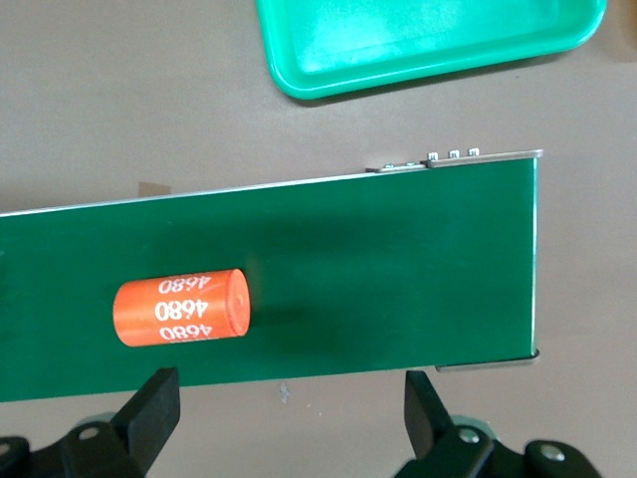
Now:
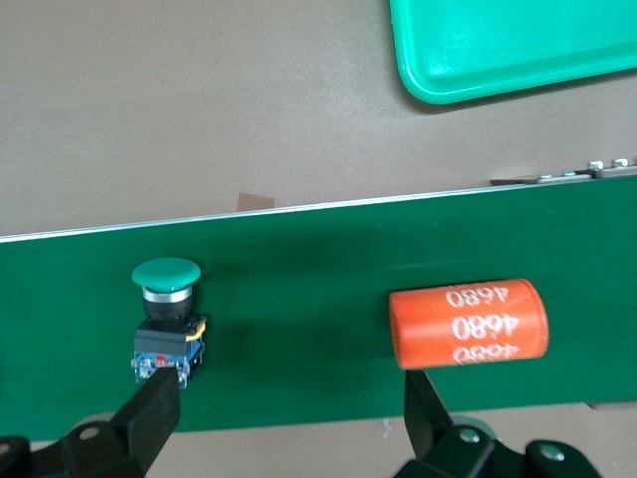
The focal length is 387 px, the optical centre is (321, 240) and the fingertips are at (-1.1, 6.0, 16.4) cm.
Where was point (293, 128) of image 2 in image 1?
[184, 121]
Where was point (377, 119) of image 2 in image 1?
[260, 112]
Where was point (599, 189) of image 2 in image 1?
[431, 178]
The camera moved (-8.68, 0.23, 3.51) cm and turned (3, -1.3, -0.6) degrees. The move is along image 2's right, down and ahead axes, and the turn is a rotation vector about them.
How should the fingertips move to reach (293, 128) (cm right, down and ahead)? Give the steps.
Match in image 1: (184, 121)
Lens distortion: small
Without the rotation = (184, 121) rotated by (-3, 1.3, 0.6) degrees = (197, 142)
Parallax in x = 197 - 293 = -96 px
Pixels from centre = 197 - 321 = -124 px
Depth = (focal length * move right - pixels from centre * move ahead) / parallax = (387 * (-8.68) - (-124) * 3.51) / (-96) = (-3359.16 - (-435.24)) / (-96) = -2923.92 / (-96) = 30.5 cm
Right of the camera = (x - centre x) * depth / focal length = (293 - 321) * 30.5 / 387 = -2.2 cm
Down from the camera = (y - centre y) * depth / focal length = (128 - 240) * 30.5 / 387 = -8.8 cm
From the fingertips = (right, down, depth) - fingertips = (-2.2, -8.8, 30.5) - (-1.1, 6.0, 16.4) = (-1.1, -14.8, 14.1) cm
Would the fingertips close on that exact spot? no
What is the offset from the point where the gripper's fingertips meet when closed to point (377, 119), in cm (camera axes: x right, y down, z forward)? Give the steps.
Match in image 1: (260, 112)
Lens distortion: small
Without the rotation = (260, 112) rotated by (-3, 1.3, 0.6) degrees = (271, 134)
Parallax in x = 271 - 377 = -106 px
Pixels from centre = 271 - 321 = -50 px
Depth = (focal length * move right - pixels from centre * move ahead) / parallax = (387 * (-8.68) - (-50) * 3.51) / (-106) = (-3359.16 - (-175.5)) / (-106) = -3183.66 / (-106) = 30.0 cm
Right of the camera = (x - centre x) * depth / focal length = (377 - 321) * 30.0 / 387 = 4.3 cm
Down from the camera = (y - centre y) * depth / focal length = (119 - 240) * 30.0 / 387 = -9.4 cm
From the fingertips = (right, down, depth) - fingertips = (4.3, -9.4, 30.0) - (-1.1, 6.0, 16.4) = (5.4, -15.4, 13.6) cm
Would the fingertips close on that exact spot? no
